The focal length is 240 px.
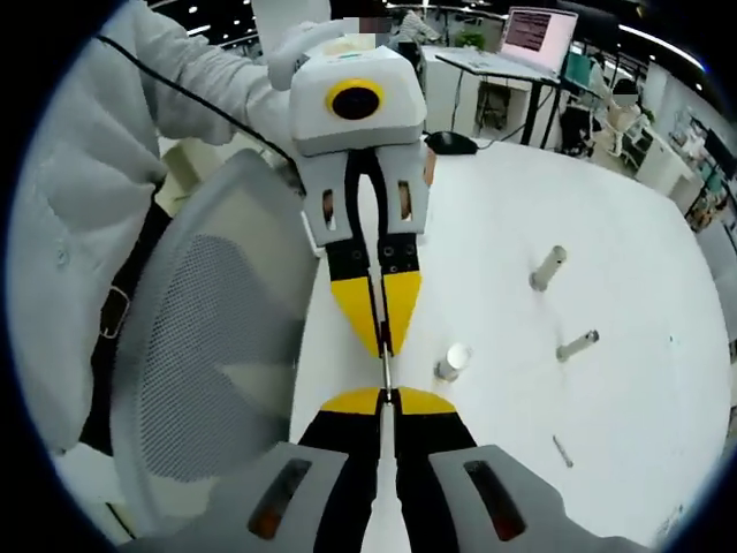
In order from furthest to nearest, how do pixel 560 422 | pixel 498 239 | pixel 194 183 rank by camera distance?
pixel 194 183, pixel 498 239, pixel 560 422

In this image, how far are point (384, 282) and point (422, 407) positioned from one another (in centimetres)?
7.1

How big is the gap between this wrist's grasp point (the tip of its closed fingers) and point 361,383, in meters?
0.108

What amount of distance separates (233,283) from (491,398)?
0.286 metres

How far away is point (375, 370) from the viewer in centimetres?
23.0

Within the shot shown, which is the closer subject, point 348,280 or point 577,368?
point 348,280

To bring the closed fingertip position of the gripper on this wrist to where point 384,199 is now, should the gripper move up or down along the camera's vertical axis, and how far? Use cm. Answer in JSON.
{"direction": "up", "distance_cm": 11.1}

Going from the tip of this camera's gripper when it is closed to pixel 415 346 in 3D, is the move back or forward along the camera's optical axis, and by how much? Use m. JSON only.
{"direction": "forward", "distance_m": 0.114}

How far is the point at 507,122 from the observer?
5.294 feet

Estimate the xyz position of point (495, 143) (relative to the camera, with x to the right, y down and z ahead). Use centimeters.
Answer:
(25.8, -30.6, 43.4)

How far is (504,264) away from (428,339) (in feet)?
0.453

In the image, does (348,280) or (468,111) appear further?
(468,111)

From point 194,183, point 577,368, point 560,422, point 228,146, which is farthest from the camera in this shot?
point 194,183

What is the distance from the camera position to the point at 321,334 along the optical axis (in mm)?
254

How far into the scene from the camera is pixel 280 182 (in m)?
0.272

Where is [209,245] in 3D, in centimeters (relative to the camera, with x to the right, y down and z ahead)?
(-17.1, -3.6, 20.1)

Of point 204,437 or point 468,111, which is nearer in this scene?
point 204,437

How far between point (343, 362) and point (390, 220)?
16.1 centimetres

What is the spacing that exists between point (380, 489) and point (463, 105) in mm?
2088

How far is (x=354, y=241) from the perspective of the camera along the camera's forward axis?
135 millimetres

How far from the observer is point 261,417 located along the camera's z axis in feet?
0.738

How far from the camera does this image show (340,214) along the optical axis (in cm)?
13.4

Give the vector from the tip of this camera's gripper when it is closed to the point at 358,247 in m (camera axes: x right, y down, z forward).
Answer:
(-0.015, -0.081, 0.009)

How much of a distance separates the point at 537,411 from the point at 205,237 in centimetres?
37.9

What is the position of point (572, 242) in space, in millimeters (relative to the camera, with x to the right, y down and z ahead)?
(296, -60, 284)

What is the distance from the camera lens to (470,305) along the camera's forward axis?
254mm

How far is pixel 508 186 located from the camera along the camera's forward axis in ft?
1.160
